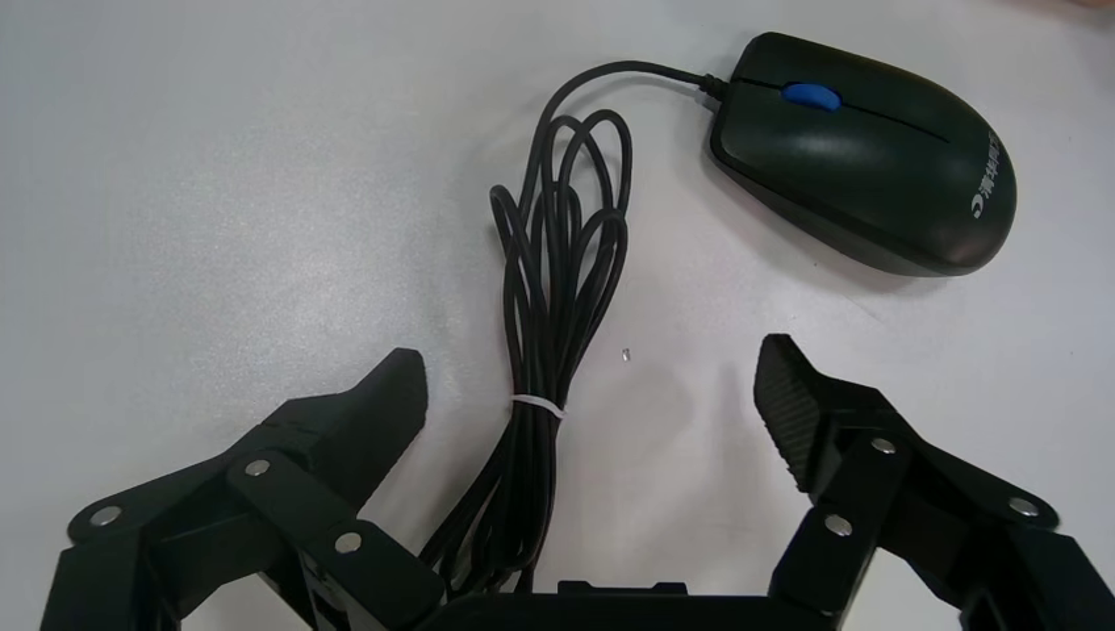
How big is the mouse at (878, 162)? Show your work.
Real span ≈ 10.9 cm
Endpoints: (726, 81), (1008, 232)
Apparent span = √((1008 − 726)² + (232 − 81)²) = 320 px
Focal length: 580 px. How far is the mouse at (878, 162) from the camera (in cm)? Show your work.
Depth = focal length × real span / apparent span = 580 × 10.9 / 320 = 19.8 cm
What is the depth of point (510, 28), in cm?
19.2
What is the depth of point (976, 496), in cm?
9.4
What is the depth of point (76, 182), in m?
0.162
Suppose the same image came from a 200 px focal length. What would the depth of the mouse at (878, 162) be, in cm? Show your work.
Depth = focal length × real span / apparent span = 200 × 10.9 / 320 = 6.8 cm
